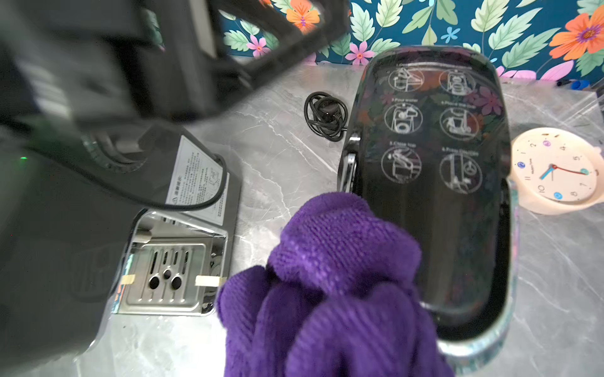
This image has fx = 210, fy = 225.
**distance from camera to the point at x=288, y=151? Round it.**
16 inches

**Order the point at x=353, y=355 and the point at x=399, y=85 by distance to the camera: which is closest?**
The point at x=353, y=355

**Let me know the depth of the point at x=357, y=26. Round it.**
16 inches

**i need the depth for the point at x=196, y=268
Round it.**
13 inches

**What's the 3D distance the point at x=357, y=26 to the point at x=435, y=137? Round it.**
16 inches

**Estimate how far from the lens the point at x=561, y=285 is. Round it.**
11 inches

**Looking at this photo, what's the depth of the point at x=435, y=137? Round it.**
5 inches

